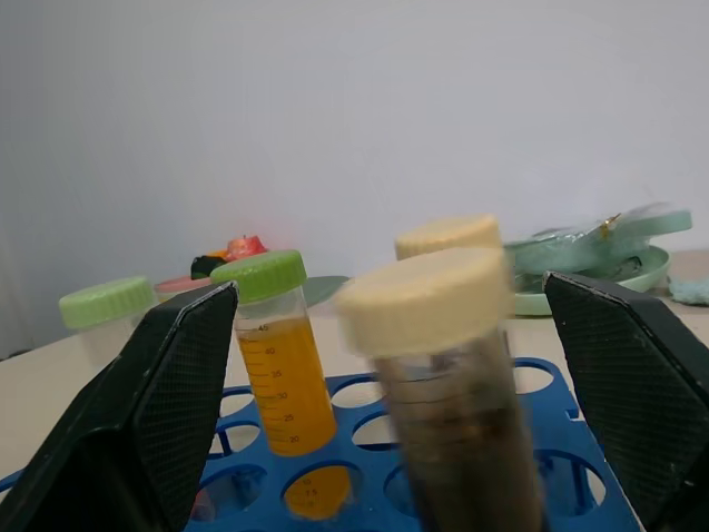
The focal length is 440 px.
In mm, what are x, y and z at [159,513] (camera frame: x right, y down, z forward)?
(-28, 35, 62)

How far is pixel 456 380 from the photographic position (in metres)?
0.07

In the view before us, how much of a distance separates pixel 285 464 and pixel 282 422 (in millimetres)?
15

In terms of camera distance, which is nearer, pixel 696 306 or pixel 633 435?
pixel 633 435

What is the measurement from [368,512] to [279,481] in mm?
41

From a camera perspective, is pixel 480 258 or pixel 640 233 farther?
pixel 640 233

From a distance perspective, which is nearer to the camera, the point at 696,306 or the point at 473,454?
the point at 473,454

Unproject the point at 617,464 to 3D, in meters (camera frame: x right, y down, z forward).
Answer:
(0.045, 0.034, 0.075)

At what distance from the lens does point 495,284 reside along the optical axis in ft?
0.23

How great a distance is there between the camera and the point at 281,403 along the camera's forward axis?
161 millimetres

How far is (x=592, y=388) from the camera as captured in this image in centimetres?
8.1

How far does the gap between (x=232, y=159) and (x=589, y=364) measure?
2.538ft

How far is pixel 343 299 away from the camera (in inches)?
3.14

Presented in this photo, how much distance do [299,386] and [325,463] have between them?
0.03 m

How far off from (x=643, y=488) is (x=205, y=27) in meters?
0.86

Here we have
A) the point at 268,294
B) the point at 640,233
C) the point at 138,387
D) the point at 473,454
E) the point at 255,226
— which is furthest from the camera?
the point at 255,226

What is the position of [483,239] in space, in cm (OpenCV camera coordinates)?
(3.7, -0.8, 12.6)

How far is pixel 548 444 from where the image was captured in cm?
13.6

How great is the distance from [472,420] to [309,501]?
0.337 feet

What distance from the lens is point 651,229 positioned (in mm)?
330

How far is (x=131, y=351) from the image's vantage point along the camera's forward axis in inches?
2.51

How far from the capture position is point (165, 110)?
0.81 meters

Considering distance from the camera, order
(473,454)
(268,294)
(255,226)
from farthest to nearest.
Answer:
1. (255,226)
2. (268,294)
3. (473,454)
